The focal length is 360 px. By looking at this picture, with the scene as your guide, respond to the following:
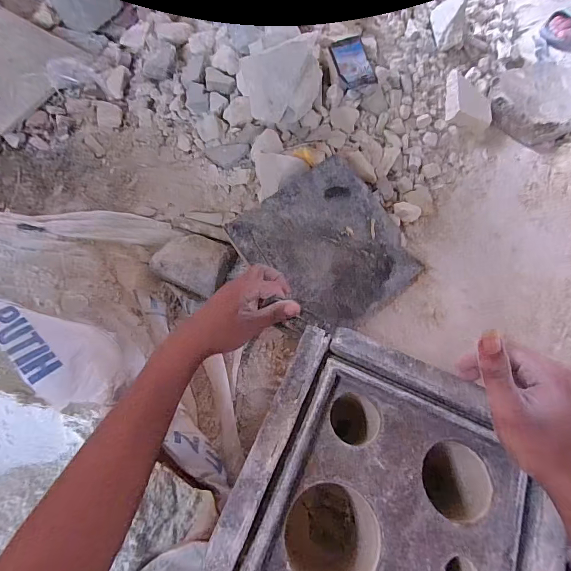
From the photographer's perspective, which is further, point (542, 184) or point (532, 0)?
point (532, 0)

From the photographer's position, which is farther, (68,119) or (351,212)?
(68,119)

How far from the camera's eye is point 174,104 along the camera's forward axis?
704 millimetres

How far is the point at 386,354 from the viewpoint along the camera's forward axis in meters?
0.338

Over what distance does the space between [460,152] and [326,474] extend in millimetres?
676

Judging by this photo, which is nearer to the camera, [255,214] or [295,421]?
[295,421]

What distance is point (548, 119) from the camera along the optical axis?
2.290ft

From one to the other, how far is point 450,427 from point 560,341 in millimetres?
401

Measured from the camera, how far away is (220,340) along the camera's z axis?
38.2 cm

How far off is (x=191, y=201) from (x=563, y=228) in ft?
2.244

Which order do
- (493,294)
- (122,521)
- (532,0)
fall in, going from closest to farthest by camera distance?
(122,521) → (493,294) → (532,0)

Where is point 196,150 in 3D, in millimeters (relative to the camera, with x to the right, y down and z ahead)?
(-168, -255, 682)

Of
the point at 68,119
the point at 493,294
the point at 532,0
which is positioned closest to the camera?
the point at 493,294

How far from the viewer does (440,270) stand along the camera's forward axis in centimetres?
62.5

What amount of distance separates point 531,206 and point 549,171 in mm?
99

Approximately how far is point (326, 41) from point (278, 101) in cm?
20.3

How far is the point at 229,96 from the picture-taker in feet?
2.239

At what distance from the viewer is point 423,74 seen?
730 mm

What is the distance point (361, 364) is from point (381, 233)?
0.320m

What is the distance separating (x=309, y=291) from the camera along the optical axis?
1.848 feet

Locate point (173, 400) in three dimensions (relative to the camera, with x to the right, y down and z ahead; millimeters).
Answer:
(-108, 110, 347)

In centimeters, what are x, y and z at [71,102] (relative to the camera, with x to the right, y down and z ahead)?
(-41.7, -35.7, 70.5)

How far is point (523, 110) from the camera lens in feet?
2.333
